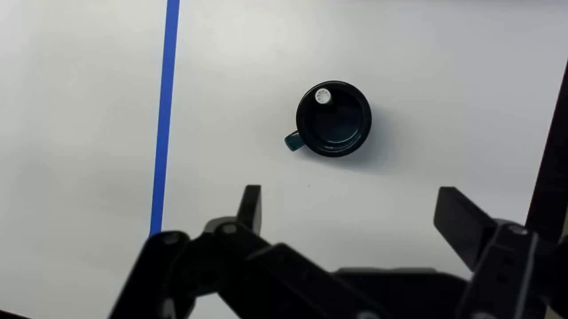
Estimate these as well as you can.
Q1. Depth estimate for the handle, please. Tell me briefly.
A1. About 19in.

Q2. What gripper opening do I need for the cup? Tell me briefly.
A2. Looks like 4in.

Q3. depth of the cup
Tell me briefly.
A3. Somewhere near 21in.

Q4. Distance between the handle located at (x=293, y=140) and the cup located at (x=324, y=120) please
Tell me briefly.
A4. Just about 3in.

